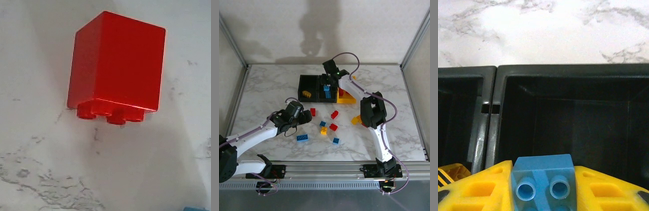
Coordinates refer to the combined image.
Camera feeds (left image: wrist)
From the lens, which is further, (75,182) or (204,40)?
(204,40)

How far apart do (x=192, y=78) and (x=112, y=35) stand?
0.243 ft

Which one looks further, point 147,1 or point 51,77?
point 147,1

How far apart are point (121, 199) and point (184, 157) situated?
4.5cm

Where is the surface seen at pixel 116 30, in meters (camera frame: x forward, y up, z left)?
(0.172, 0.032, -0.004)

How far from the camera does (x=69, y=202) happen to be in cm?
18.5

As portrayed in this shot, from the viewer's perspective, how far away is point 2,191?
0.171m

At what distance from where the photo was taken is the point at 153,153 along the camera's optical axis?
21.0 cm

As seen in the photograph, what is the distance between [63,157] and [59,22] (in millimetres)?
66

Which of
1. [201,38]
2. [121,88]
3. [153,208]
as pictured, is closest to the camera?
[121,88]

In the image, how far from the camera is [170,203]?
0.693 ft

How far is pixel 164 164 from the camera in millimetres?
212

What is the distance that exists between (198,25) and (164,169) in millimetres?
85

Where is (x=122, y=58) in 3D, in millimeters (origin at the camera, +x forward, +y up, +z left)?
(172, 20, -7)

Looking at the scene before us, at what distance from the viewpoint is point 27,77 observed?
184 millimetres

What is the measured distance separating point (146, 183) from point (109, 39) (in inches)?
3.15

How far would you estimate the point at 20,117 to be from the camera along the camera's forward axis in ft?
0.589

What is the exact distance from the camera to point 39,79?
7.33 inches

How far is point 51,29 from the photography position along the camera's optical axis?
19.2 cm

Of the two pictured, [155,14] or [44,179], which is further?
[155,14]

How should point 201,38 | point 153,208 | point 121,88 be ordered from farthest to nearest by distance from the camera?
point 201,38 → point 153,208 → point 121,88

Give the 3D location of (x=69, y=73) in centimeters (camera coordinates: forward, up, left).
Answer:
(19.4, 1.5, 1.8)
